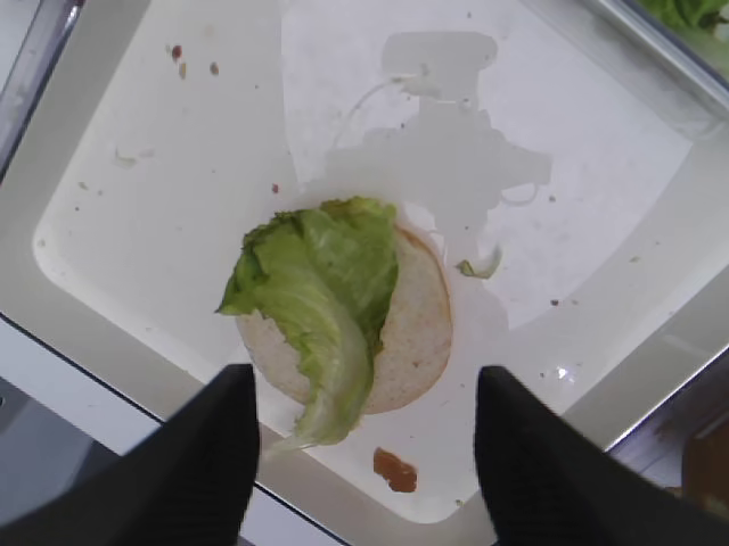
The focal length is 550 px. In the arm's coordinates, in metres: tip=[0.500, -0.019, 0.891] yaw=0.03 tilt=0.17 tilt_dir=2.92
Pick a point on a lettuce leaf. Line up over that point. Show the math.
Lettuce leaf: pixel (317, 267)
Spot straight below the gripper: (407, 255)
Error right in the picture: about -0.029 m
Error up in the picture: about 0.004 m
Picture right, in the arm's axes = (cos(yaw), sin(yaw)) = (cos(0.03), sin(0.03)) = (1.000, 0.030)
Picture up, in the arm's axes = (-sin(yaw), cos(yaw)) = (-0.030, 1.000)
Move = error right * picture right + error up * picture up = -0.029 * (1.000, 0.030) + 0.004 * (-0.030, 1.000) = (-0.029, 0.003) m
Goal = tip + move = (0.500, -0.019) + (-0.029, 0.003) = (0.471, -0.016) m
Distance to move = sqrt((-0.029)^2 + 0.003^2) = 0.029 m
Lined up to begin with (within 0.02 m)? 0.029 >= 0.02, so no
